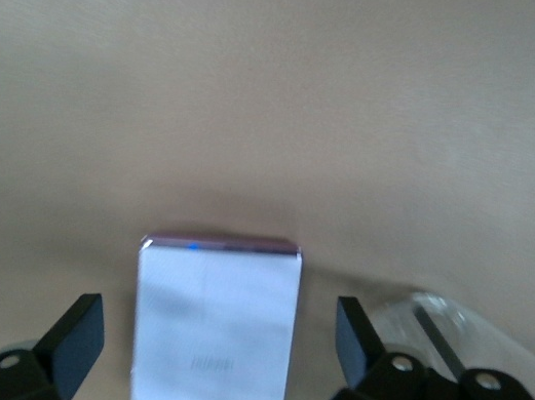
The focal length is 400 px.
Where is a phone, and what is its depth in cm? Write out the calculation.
Pixel: (217, 301)
Opposite edges: (135, 318), (293, 327)
Size in the image = √((293 − 135)² + (327 − 318)²) = 158 px
True size ≈ 7.3 cm
Distance from the camera = focal length × true size ÷ size in the image = 400 × 7.3 ÷ 158 = 18.5 cm
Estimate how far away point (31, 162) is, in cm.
18.1
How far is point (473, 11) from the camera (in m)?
0.18
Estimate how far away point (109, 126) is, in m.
0.18
